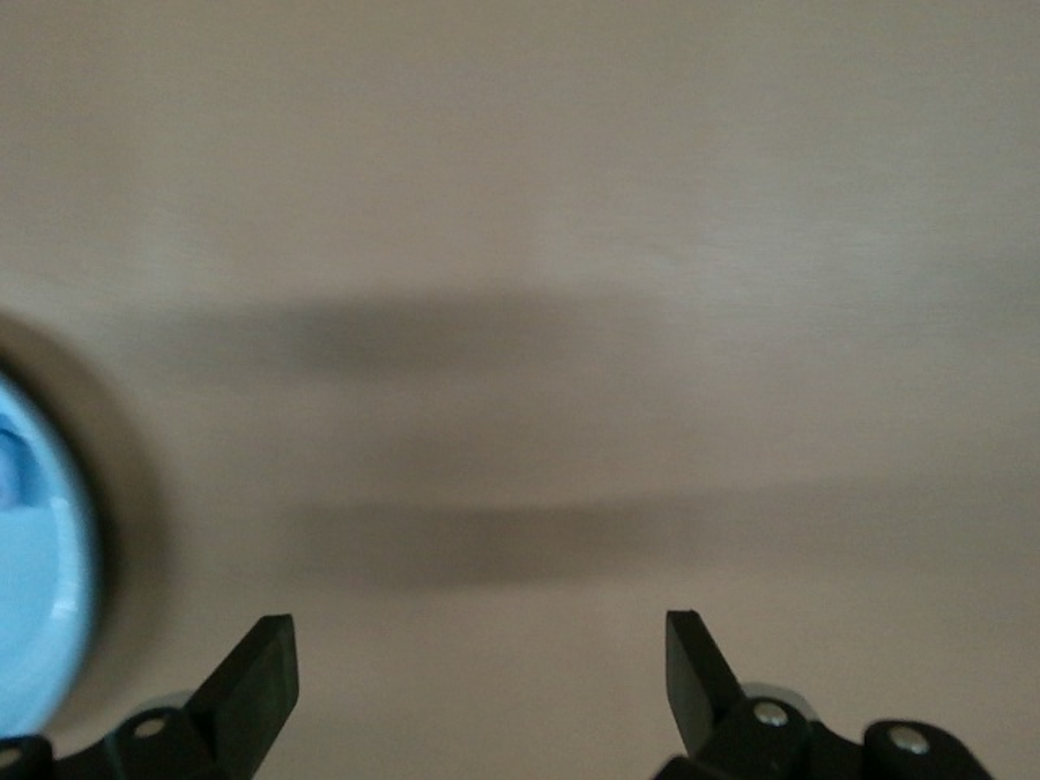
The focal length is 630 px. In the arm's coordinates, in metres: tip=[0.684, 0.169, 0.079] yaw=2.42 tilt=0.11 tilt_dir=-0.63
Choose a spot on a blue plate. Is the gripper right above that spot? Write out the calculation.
Blue plate: at (49, 532)
Where the gripper would land: (516, 519)
Gap right in the image: about -0.191 m
Gap up in the image: about -0.006 m
Image right, in the arm's axes = (cos(yaw), sin(yaw)) = (cos(2.42), sin(2.42)) = (-0.751, 0.661)
Image up, in the arm's axes = (-sin(yaw), cos(yaw)) = (-0.661, -0.751)
Move = gap right * image right + gap up * image up = -0.191 * (-0.751, 0.661) + (-0.006) * (-0.661, -0.751) = (0.147, -0.122) m
Target = tip + move = (0.684, 0.169) + (0.147, -0.122) = (0.831, 0.047) m
Distance to move = sqrt(0.147^2 + (-0.122)^2) = 0.191 m
Lined up (within 0.02 m)? 0.191 >= 0.02, so no
